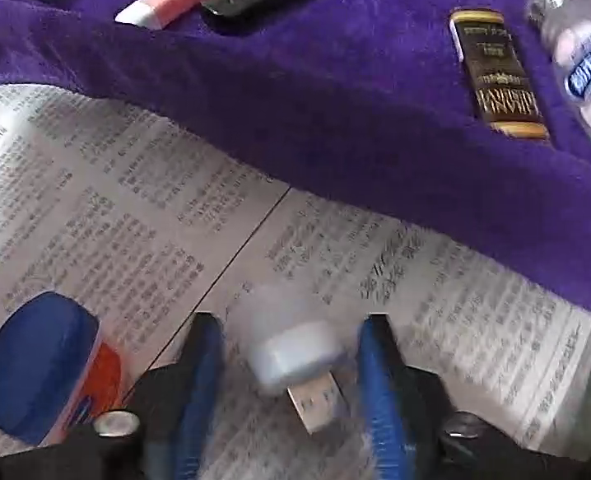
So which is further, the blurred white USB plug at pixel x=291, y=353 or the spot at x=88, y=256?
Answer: The spot at x=88, y=256.
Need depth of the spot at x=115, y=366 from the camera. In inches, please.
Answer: 4.6in.
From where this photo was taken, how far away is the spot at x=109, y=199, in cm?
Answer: 15.7cm.
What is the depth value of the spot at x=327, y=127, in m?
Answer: 0.125m.
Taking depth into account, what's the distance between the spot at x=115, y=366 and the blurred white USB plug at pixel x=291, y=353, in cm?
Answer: 4.5cm.
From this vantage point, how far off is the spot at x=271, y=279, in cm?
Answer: 13.8cm.
